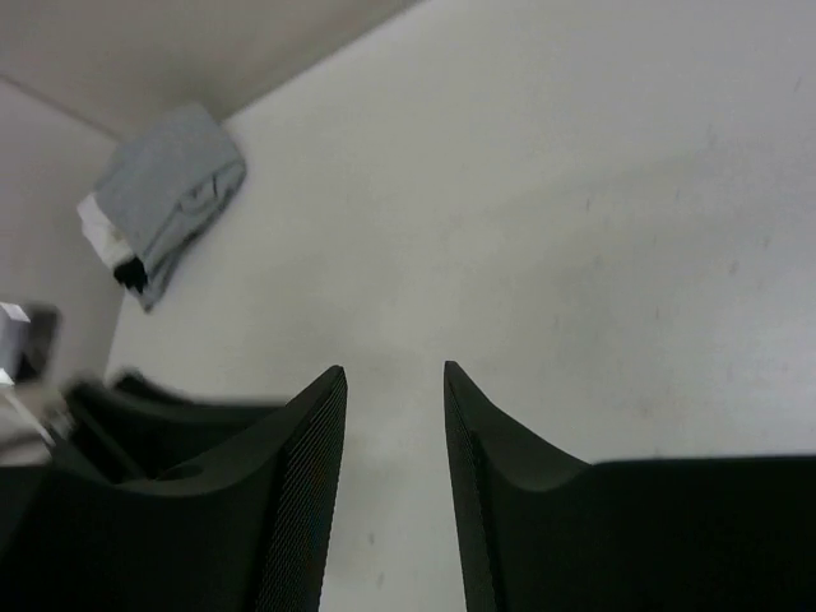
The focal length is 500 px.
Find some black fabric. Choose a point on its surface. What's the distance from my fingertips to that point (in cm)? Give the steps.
Where the fingertips would meet: at (393, 375), depth ≈ 14.9 cm
Black fabric: at (131, 274), depth ≈ 65.4 cm
Forward = object depth - fingertip depth = 65.4 - 14.9 = 50.5 cm
Right of the fingertips ≈ -36.1 cm
Down from the fingertips ≈ -6.6 cm
Straight-line distance = sqrt(forward^2 + right^2 + down^2) = sqrt(50.5^2 + (-36.1)^2 + (-6.6)^2) = 62.4 cm
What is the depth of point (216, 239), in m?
0.613
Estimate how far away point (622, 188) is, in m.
0.311
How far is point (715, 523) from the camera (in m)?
0.031
